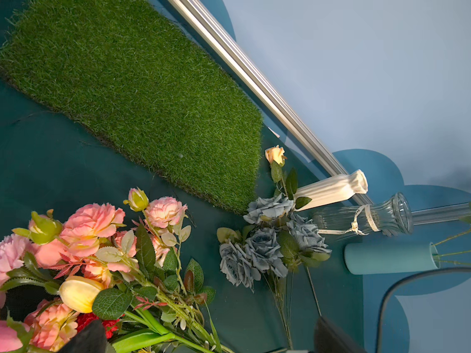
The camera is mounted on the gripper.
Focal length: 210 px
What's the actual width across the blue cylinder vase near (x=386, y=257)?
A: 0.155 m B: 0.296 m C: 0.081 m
C
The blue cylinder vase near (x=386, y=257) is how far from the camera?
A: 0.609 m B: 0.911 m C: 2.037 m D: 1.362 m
A
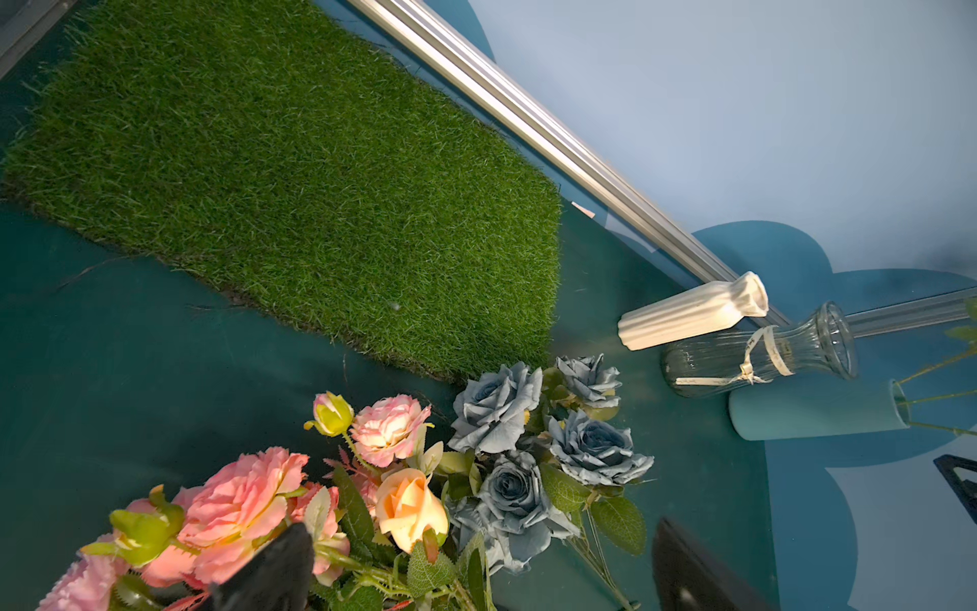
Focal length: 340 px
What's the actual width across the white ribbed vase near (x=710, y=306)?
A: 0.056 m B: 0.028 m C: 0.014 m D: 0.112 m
A
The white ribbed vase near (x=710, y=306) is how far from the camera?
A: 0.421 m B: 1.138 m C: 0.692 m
A
